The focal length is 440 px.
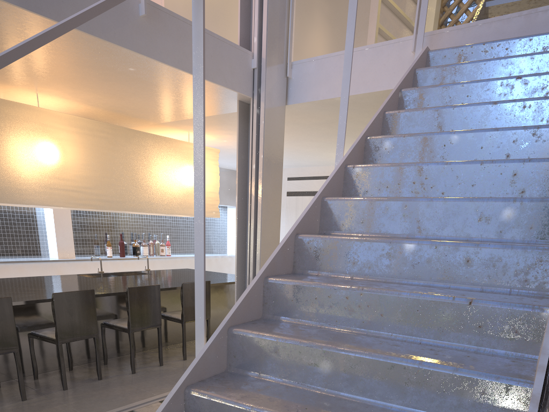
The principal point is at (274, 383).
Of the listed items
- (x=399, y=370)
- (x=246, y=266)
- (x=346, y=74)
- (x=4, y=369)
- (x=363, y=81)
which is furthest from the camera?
(x=246, y=266)

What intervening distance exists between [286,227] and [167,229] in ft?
3.64

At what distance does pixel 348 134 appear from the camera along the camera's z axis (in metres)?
2.55

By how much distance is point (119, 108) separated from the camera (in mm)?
2202

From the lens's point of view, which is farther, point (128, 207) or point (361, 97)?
point (128, 207)

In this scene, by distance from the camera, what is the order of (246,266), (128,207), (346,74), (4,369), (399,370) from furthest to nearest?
1. (128,207)
2. (246,266)
3. (4,369)
4. (346,74)
5. (399,370)

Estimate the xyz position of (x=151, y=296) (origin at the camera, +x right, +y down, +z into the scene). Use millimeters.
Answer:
(-589, -419, 2122)

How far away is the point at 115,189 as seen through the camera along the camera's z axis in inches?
93.0

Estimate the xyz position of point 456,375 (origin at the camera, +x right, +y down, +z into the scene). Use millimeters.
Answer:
(268, -11, 649)

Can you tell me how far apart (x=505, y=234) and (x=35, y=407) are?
5.44 feet

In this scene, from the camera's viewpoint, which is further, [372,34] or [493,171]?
[372,34]

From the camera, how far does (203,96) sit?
700 millimetres

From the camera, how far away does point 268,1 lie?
1778 millimetres

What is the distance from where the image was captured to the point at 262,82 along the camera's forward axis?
1872 mm

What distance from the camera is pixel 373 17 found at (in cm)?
267

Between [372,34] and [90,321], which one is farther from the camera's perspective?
[372,34]

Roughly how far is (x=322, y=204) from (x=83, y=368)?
1588mm

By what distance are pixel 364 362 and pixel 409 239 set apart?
12.6 inches

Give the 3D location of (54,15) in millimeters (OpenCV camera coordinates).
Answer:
(-626, -1049, 1257)

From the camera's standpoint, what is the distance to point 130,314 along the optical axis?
80.4 inches

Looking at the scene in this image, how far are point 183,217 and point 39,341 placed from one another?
254 centimetres

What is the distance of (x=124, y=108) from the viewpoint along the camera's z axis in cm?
220

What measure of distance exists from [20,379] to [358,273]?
144 cm
